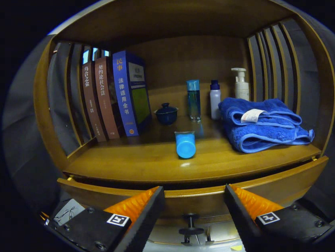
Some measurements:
1. Which sits in front relative to the camera, the folded blue towel seen at (264, 129) or the spot at (174, 89)?
The folded blue towel seen at (264, 129)
2. Looking at this photo, is the countertop seen at (134, 163) farther from the camera than the spot at (131, 216)?
Yep
3. How far off is the blue tube seen at (185, 143) from whoever took this picture?
19.9 cm
4. closer to camera: the spot at (163, 130) or the spot at (176, 174)?
The spot at (176, 174)
